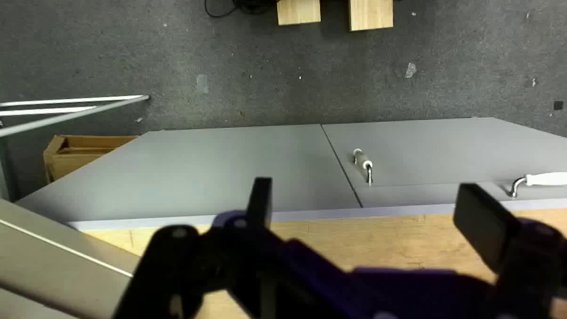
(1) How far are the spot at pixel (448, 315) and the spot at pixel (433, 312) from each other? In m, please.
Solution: 0.003 m
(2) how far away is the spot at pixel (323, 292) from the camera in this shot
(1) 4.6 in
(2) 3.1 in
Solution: (2) 3.1 in
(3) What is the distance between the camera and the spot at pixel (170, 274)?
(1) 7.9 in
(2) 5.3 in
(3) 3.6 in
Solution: (3) 3.6 in
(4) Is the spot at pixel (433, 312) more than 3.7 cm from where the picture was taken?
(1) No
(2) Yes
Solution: (2) Yes
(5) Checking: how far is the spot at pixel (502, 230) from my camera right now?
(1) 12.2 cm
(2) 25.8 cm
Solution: (1) 12.2 cm
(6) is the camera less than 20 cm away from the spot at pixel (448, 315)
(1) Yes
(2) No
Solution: (1) Yes
